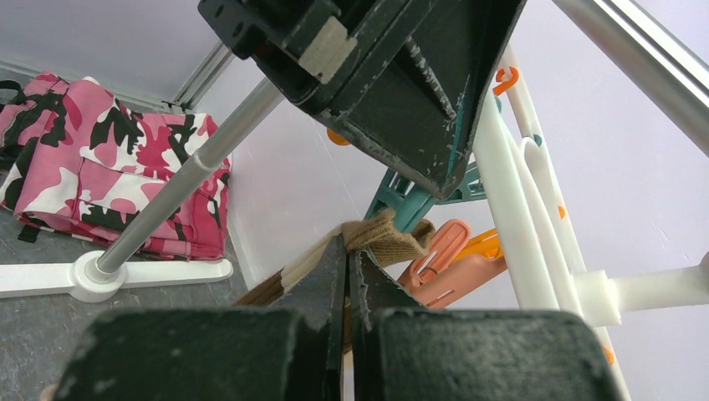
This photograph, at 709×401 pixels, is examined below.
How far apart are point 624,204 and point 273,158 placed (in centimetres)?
51.0

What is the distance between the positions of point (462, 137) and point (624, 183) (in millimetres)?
360

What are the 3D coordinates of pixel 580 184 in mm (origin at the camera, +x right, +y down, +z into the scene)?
(252, -19, 397)

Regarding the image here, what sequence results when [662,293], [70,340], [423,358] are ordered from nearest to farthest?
[423,358] → [662,293] → [70,340]

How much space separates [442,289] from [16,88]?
0.618 m

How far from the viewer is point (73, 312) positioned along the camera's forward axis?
408mm

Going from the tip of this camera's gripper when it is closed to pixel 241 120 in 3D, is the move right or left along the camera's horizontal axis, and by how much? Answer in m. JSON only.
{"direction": "left", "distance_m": 0.089}

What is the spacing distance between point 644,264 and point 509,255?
1.129ft

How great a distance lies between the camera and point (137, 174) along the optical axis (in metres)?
0.531

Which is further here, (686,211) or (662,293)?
(686,211)

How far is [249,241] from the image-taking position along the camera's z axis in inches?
25.96

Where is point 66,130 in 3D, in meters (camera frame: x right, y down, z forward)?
(-0.377, -0.094, 0.472)

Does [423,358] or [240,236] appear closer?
[423,358]

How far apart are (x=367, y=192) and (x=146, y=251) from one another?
32.1cm

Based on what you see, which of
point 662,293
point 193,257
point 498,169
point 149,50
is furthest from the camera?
point 149,50

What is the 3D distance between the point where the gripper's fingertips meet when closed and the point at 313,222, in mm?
442

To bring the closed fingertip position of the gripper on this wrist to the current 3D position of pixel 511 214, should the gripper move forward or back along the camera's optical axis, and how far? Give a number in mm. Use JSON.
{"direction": "back", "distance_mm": 23}

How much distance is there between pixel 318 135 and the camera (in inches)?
23.39

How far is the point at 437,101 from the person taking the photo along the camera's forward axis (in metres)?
0.099

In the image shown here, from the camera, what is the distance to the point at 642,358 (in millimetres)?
358

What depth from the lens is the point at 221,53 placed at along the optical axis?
71.0cm

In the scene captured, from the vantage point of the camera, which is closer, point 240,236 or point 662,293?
point 662,293

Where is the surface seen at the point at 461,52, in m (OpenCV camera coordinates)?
(0.029, -0.040, 0.096)

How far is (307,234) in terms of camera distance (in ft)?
1.943

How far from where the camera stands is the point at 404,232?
134 millimetres

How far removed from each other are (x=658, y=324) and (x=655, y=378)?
0.053 metres

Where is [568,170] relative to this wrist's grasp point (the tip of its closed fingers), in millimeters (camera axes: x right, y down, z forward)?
(244, -52, 254)
